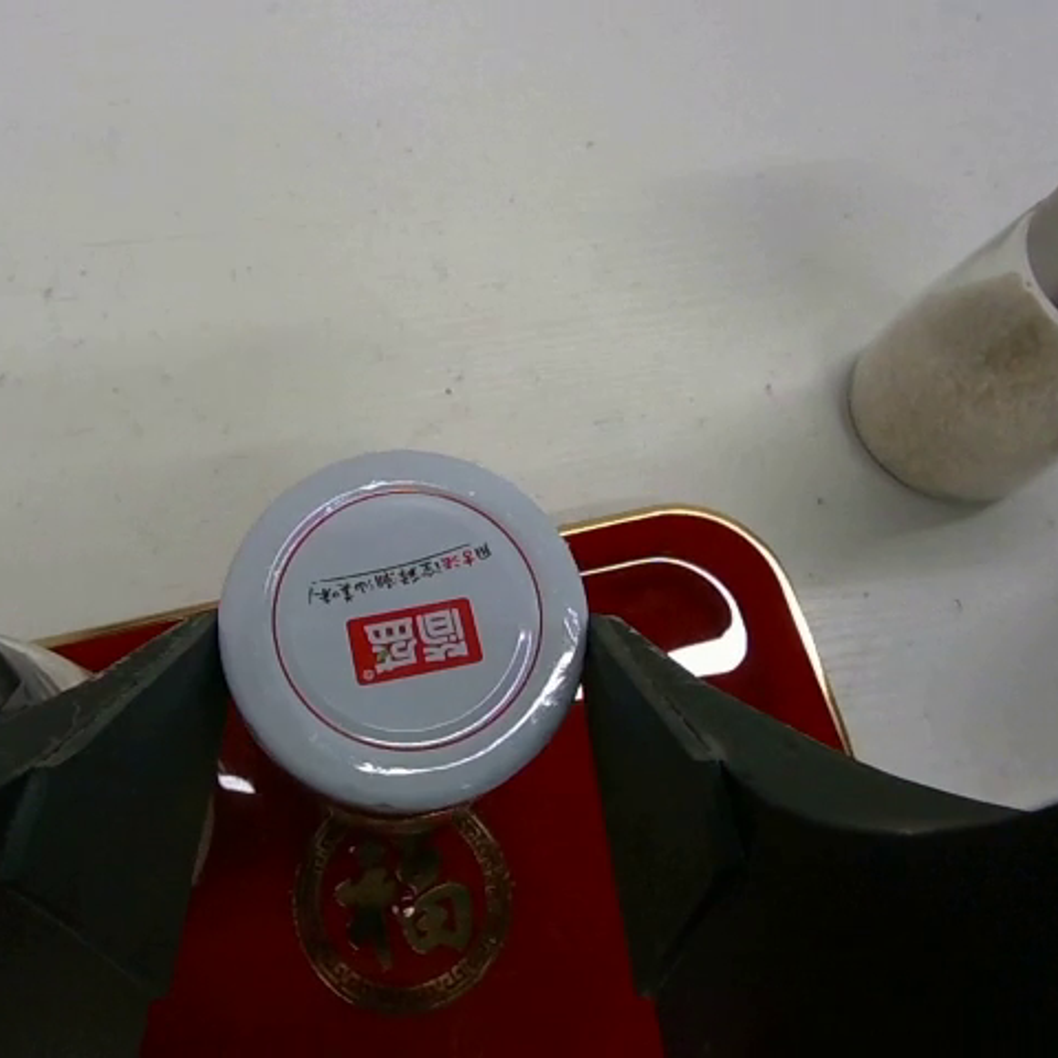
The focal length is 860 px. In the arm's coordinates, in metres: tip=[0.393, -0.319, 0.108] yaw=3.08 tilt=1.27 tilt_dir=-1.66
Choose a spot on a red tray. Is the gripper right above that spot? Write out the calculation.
Red tray: pixel (274, 957)
Where the gripper would land: (403, 637)
Offset right in the image ≈ -0.029 m
Offset up in the image ≈ -0.057 m
Image right, in the arm's axes = (cos(yaw), sin(yaw)) = (cos(3.08), sin(3.08)) = (-0.998, 0.062)
Image up, in the arm's axes = (-sin(yaw), cos(yaw)) = (-0.062, -0.998)
Move = offset right * image right + offset up * image up = -0.029 * (-0.998, 0.062) + (-0.057) * (-0.062, -0.998) = (0.032, 0.055) m
Goal = tip + move = (0.393, -0.319) + (0.032, 0.055) = (0.425, -0.264) m
Length of the move = sqrt(0.032^2 + 0.055^2) = 0.064 m
Lined up (within 0.02 m)? 0.064 >= 0.02, so no
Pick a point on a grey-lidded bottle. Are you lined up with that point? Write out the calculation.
Grey-lidded bottle: pixel (1023, 351)
Where the gripper would land: (403, 637)
Offset right in the image ≈ 0.153 m
Offset up in the image ≈ 0.080 m
Image right, in the arm's axes = (cos(yaw), sin(yaw)) = (cos(3.08), sin(3.08)) = (-0.998, 0.062)
Image up, in the arm's axes = (-sin(yaw), cos(yaw)) = (-0.062, -0.998)
Move = offset right * image right + offset up * image up = 0.153 * (-0.998, 0.062) + 0.080 * (-0.062, -0.998) = (-0.158, -0.070) m
Goal = tip + move = (0.393, -0.319) + (-0.158, -0.070) = (0.235, -0.389) m
Length of the move = sqrt((-0.158)^2 + (-0.070)^2) = 0.173 m
Lined up (within 0.02 m)? 0.173 >= 0.02, so no
